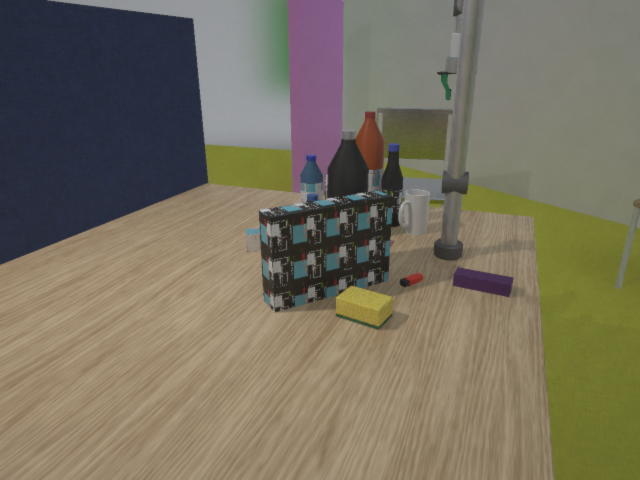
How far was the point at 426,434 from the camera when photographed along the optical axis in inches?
23.57

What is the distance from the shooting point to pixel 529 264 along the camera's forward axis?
1.09 meters

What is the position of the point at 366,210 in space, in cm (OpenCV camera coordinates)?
(9.2, -5.8, 92.4)

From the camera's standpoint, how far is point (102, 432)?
1.984 feet

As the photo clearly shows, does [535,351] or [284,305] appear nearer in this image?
[535,351]

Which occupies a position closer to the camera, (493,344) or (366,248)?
(493,344)

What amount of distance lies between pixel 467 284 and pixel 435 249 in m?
0.17

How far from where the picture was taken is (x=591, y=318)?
2.12m

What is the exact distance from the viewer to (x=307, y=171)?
53.30 inches

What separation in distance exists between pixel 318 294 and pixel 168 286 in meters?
0.33

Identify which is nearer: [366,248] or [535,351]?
[535,351]

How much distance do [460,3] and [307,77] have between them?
2.31m

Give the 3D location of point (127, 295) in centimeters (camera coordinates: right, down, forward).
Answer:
(-39.4, 11.4, 95.8)

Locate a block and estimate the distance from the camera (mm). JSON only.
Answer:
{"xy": [483, 281], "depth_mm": 956}

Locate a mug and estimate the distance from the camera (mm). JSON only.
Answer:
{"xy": [415, 212], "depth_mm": 1256}

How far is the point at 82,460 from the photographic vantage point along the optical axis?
562 mm

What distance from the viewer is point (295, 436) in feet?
1.96

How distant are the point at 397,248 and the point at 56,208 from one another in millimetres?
894

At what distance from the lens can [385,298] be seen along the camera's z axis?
85.5cm
